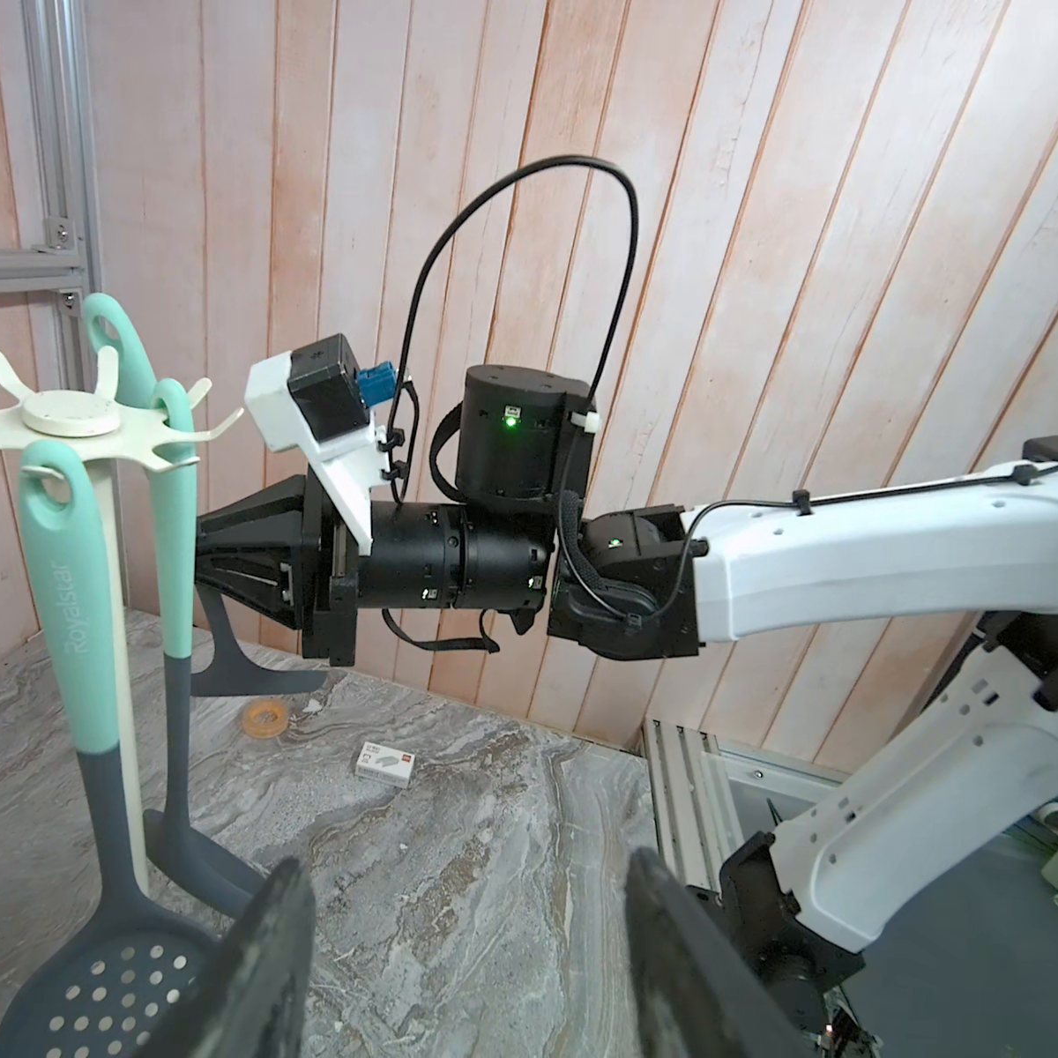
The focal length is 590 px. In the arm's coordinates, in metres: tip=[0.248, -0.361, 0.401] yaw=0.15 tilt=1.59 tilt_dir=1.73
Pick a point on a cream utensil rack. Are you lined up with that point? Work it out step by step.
Cream utensil rack: pixel (68, 412)
Where the gripper would land if lowered vertically: below the image
Gap right in the image ≈ -0.133 m
Gap up in the image ≈ 0.122 m
Image right, in the arm's axes = (cos(yaw), sin(yaw)) = (cos(0.15), sin(0.15)) = (0.989, 0.149)
Image up, in the arm's axes = (-sin(yaw), cos(yaw)) = (-0.149, 0.989)
Move = gap right × image right + gap up × image up = -0.133 × (0.989, 0.149) + 0.122 × (-0.149, 0.989) = (-0.150, 0.101) m
New position = tip + move = (0.248, -0.361) + (-0.150, 0.101) = (0.098, -0.260) m
Distance to move = √((-0.150)² + 0.101²) = 0.181 m
Lined up (within 0.02 m)? 0.181 ≥ 0.02, so no
